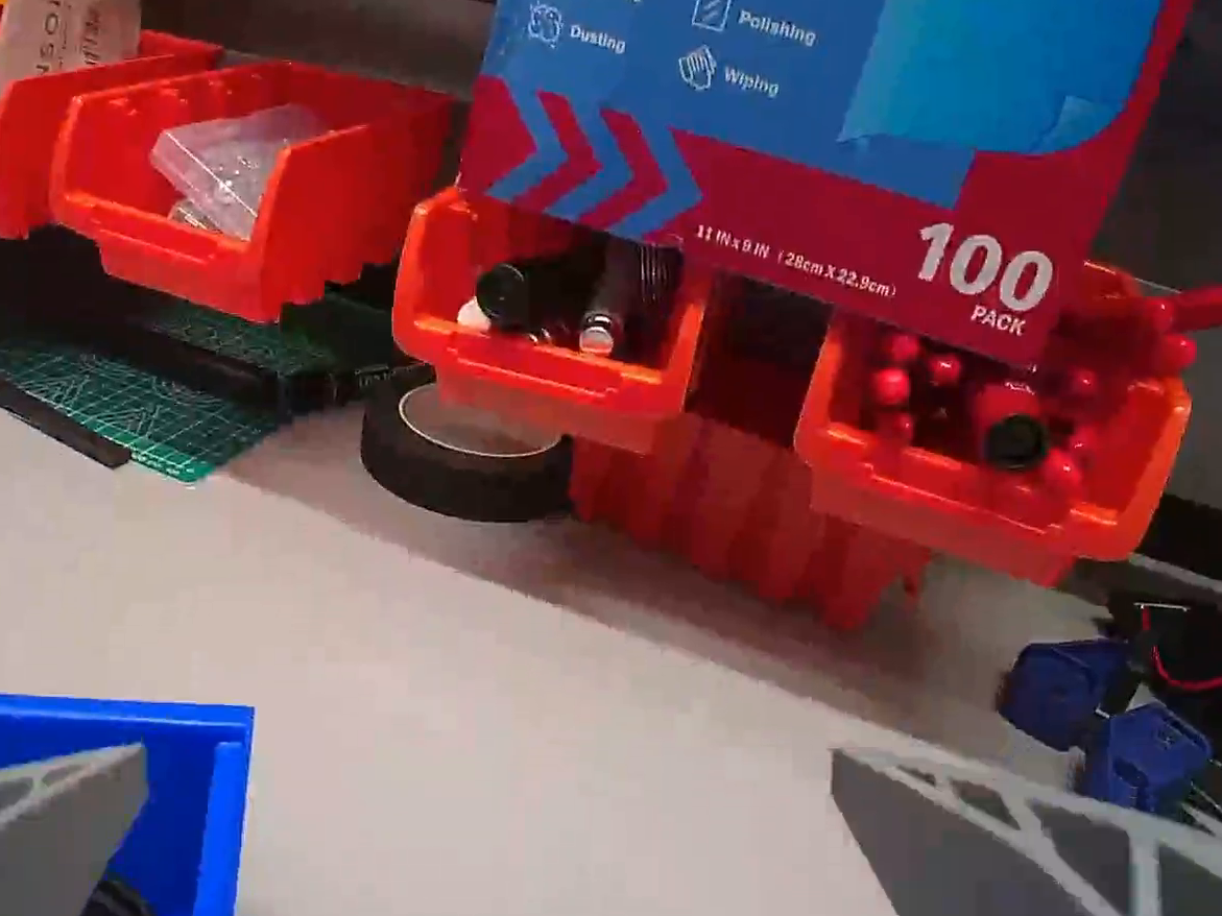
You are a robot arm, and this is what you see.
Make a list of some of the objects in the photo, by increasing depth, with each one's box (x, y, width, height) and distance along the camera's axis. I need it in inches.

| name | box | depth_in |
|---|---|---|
| red plastic bin | [392, 188, 325, 266] | 13.8 |
| red plastic bin | [52, 63, 401, 258] | 15.8 |

